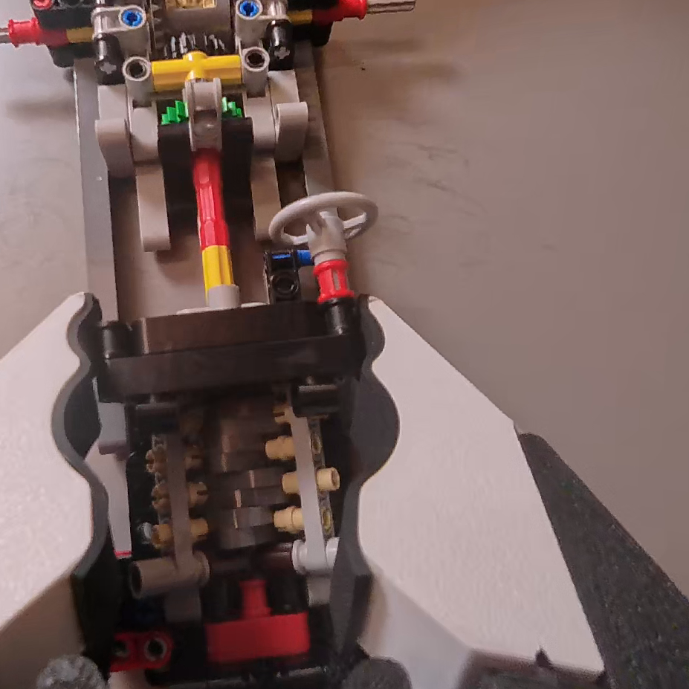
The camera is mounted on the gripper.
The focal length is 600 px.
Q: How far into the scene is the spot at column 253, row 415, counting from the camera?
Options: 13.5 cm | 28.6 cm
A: 13.5 cm
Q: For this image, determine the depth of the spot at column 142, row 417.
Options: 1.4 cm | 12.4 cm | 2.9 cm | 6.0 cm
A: 12.4 cm
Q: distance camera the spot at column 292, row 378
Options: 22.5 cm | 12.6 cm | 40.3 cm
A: 12.6 cm
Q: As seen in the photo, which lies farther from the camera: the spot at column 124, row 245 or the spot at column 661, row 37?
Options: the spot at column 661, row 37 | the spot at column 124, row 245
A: the spot at column 661, row 37
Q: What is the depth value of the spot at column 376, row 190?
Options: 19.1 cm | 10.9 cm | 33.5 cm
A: 19.1 cm
